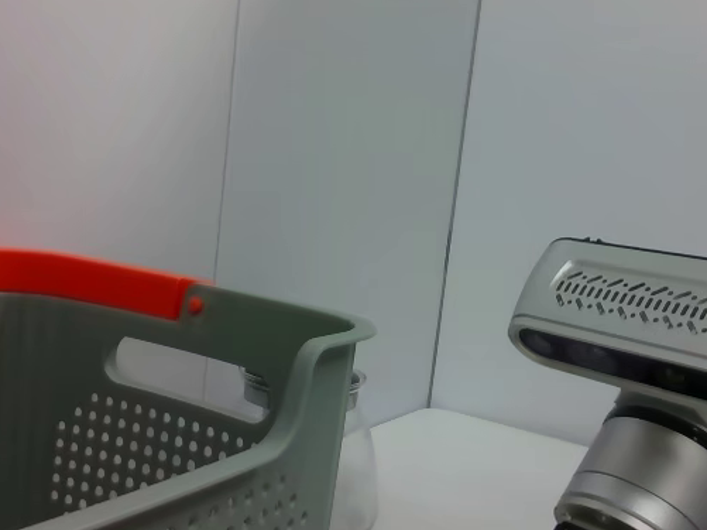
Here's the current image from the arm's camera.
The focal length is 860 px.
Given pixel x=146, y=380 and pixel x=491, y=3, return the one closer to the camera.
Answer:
Pixel x=146, y=380.
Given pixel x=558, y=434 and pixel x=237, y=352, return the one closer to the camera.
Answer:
Pixel x=237, y=352.
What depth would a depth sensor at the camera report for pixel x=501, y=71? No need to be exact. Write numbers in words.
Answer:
Nine hundred twenty-eight millimetres.
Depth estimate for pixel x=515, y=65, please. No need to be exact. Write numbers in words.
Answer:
Nine hundred nineteen millimetres.
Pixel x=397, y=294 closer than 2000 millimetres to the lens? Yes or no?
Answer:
Yes.
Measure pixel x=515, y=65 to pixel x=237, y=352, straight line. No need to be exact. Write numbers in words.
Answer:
Five hundred ninety-six millimetres.
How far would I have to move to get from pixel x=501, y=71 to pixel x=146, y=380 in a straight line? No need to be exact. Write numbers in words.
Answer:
Five hundred thirty-one millimetres.
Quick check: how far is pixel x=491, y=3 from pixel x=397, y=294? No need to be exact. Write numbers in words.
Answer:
Three hundred thirty-one millimetres.
